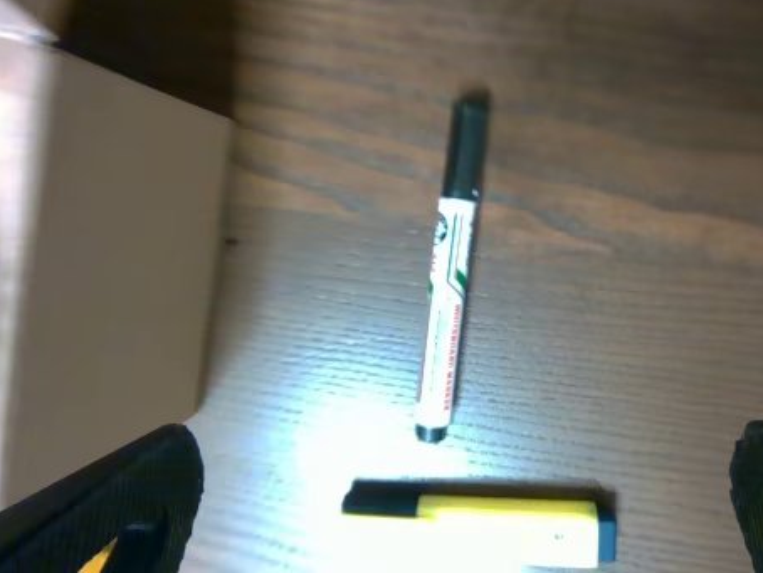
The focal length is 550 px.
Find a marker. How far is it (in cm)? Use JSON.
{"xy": [457, 204], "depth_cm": 21.5}
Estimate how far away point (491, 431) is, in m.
0.236
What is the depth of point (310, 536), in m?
0.247
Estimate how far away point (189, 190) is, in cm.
20.9
